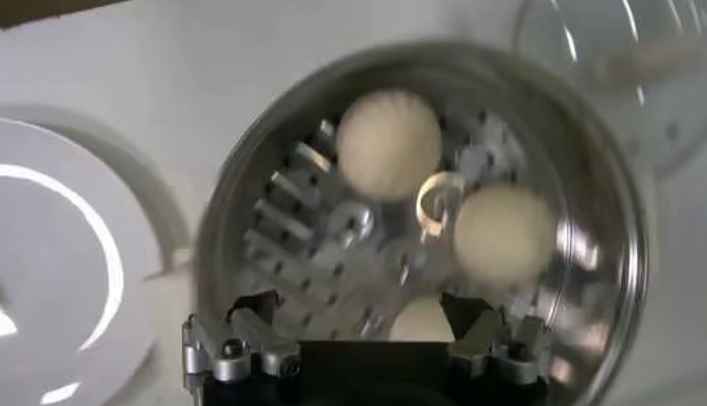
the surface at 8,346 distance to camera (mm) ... 430
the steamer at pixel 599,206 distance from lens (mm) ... 324
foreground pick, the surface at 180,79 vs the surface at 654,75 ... surface at 180,79
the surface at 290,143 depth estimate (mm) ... 312
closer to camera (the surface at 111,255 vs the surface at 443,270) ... surface at 443,270
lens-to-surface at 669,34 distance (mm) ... 510
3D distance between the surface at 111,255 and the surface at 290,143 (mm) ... 254
